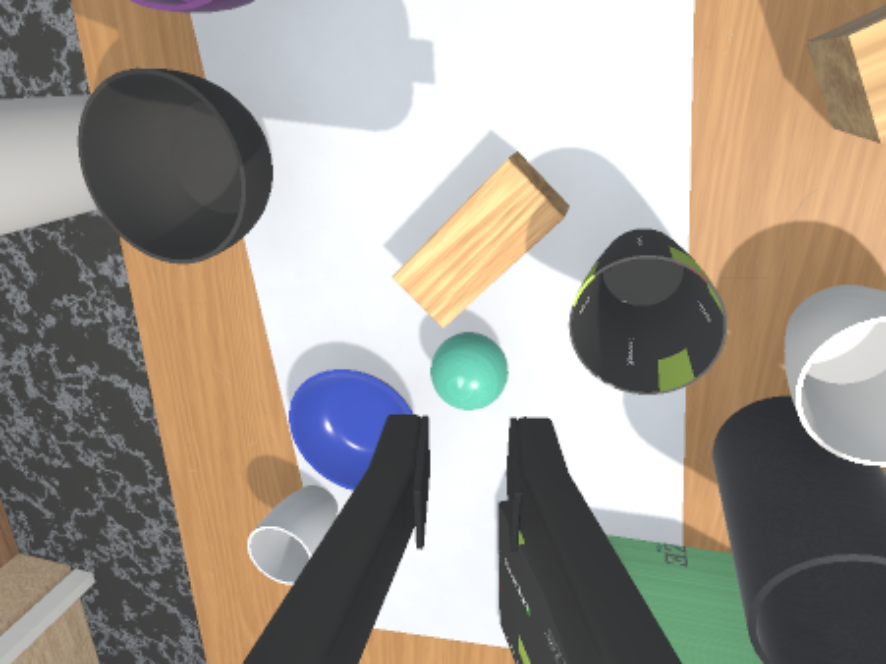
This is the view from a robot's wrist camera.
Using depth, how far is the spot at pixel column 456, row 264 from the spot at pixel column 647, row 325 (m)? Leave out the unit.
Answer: 0.10
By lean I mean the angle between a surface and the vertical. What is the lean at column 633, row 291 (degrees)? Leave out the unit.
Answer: 89
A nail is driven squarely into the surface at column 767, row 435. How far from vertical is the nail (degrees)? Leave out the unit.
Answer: 90
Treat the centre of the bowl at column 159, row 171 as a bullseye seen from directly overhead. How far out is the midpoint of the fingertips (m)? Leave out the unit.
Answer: 0.20
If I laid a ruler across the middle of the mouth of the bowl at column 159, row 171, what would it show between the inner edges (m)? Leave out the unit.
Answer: 0.09
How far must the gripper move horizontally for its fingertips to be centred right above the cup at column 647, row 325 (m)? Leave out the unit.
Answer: 0.05
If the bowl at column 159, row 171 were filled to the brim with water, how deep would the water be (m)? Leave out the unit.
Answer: 0.05
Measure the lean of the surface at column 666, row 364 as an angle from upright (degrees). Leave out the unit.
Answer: 6
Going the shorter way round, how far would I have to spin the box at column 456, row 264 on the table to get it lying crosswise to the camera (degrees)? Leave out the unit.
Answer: 47
